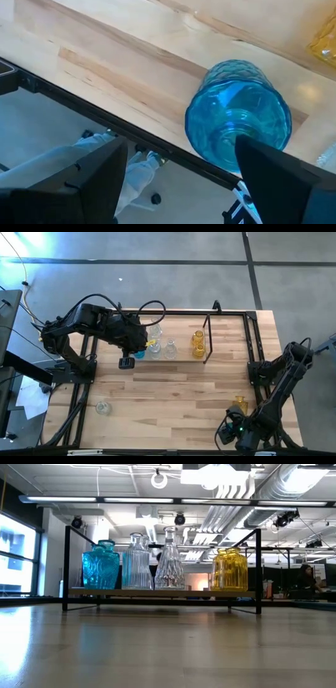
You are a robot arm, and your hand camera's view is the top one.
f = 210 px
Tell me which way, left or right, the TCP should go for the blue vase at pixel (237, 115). That's right.
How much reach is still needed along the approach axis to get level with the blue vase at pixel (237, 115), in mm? Roughly 9 mm.
